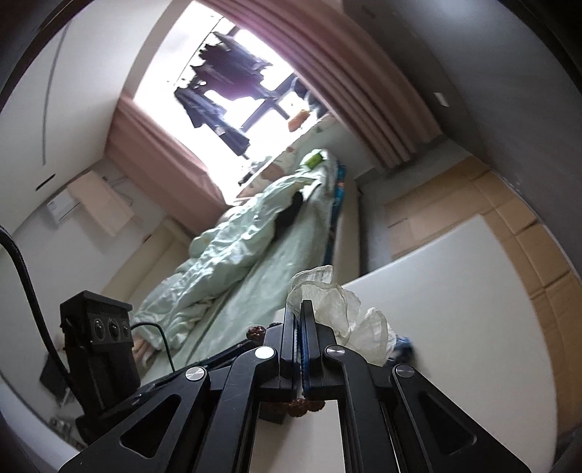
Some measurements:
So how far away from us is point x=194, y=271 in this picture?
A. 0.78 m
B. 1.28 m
B
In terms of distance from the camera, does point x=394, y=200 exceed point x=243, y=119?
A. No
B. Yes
A
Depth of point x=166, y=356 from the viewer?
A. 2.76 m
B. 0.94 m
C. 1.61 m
B
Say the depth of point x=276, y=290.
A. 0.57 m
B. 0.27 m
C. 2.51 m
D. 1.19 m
A
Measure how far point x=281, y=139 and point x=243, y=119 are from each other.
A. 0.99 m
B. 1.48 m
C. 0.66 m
C
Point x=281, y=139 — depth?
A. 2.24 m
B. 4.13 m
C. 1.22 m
A
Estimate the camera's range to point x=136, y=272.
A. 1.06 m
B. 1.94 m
B
